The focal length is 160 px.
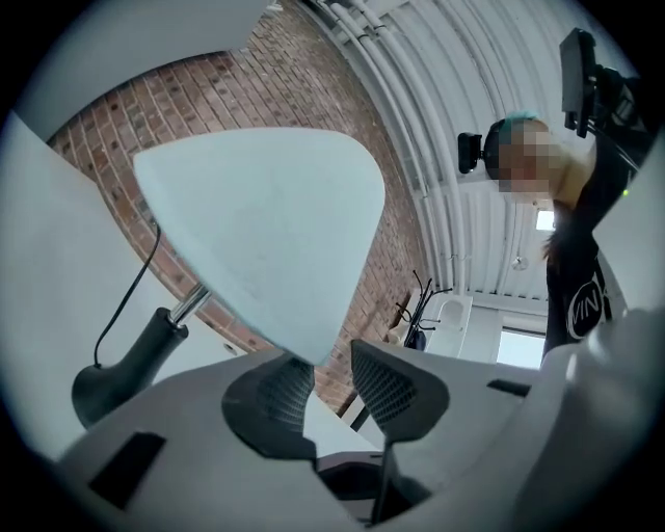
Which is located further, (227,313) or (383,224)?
(383,224)

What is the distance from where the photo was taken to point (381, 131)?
1.05 m

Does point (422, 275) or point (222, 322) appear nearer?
point (222, 322)

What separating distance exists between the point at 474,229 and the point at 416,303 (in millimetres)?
1244

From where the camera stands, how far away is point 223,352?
38.2 centimetres

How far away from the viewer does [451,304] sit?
1130mm

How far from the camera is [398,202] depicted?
4.076 feet

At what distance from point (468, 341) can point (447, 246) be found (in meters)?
1.45

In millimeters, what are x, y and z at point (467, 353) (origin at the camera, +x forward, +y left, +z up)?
(1575, -1823, -1236)

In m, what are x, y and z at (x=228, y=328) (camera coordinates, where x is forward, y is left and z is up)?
(0.494, 0.389, -0.243)

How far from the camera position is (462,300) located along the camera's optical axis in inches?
42.40

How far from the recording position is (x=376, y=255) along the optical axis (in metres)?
1.06

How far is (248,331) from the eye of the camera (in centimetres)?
54.4

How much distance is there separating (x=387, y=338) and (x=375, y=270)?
0.68m

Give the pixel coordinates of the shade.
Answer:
(260,229)

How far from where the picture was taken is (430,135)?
115.5cm

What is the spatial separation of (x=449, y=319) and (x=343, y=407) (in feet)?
3.62

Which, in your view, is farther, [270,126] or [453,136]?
[453,136]
